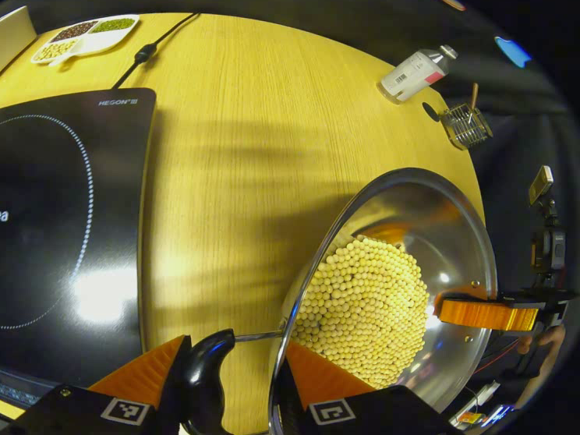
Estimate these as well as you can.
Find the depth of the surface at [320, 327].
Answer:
17.9 cm.
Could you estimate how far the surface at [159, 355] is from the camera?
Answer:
9.6 cm.
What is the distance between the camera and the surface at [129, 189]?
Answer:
13.8 cm.
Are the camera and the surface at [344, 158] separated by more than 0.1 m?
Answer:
Yes.
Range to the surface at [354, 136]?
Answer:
29.8 cm.
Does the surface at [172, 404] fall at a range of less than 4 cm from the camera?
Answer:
No.
